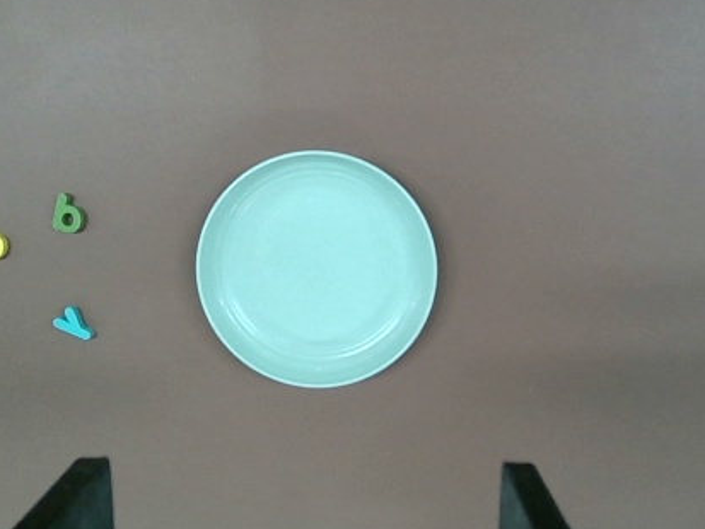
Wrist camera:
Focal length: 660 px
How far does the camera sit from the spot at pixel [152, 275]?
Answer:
57.7 cm
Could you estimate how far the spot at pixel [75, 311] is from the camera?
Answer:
58.5 cm
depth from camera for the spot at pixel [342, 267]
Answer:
56.2 cm
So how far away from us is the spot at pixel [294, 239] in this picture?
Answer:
55.9 cm
